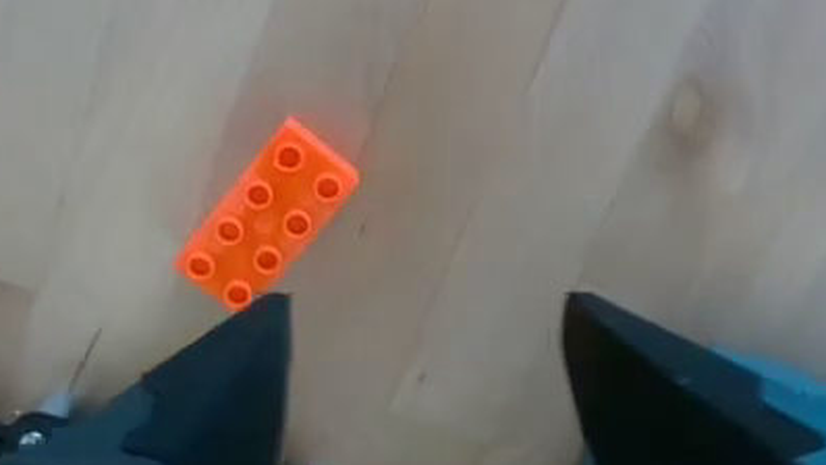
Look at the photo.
(1) what's the forward distance to the long orange plastic brick from the fingertips along the gripper's pointing direction
Round it.
Solution: 12 centimeters
(2) Give the lateral move that would center the gripper on the long orange plastic brick. Round it.
Solution: left 4 centimeters
